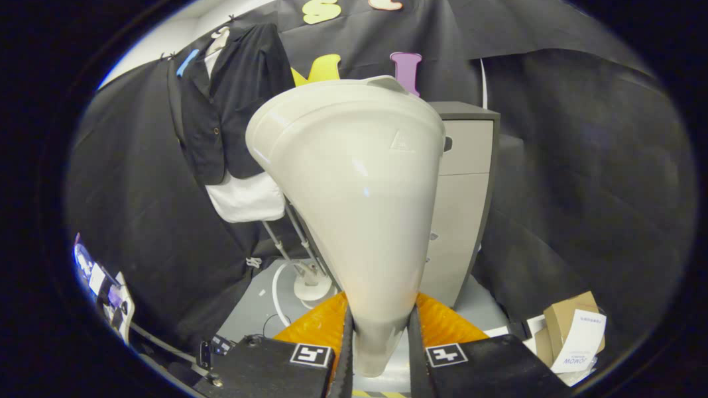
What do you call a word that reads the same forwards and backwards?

A word that reads the same forwards and backwards is called a palindrome.

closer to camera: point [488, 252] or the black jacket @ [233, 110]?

black jacket @ [233, 110]

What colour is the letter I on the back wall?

Purple

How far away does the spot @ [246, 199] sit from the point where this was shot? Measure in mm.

665

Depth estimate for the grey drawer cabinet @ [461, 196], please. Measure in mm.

516

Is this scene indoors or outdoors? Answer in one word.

Indoors

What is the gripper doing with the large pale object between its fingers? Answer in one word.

Holding

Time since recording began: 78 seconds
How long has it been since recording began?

It has been 78 seconds since recording began.

